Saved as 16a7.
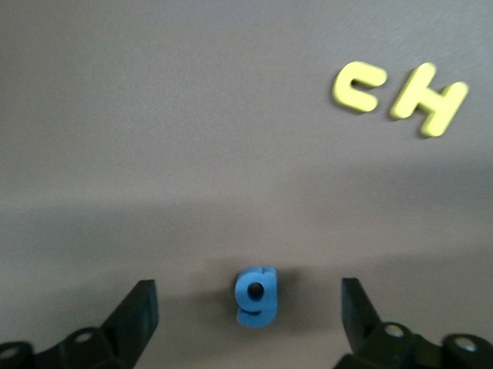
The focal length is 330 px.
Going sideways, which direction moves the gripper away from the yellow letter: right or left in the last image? Left.
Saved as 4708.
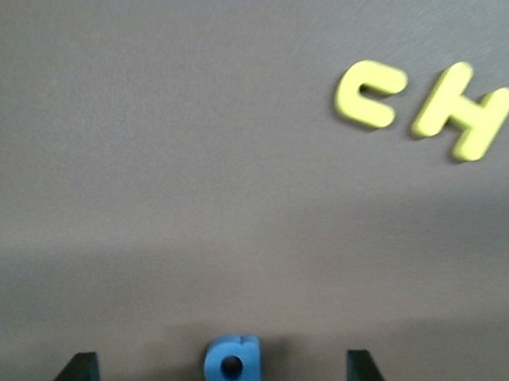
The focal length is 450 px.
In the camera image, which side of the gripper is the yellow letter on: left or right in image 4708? Right.
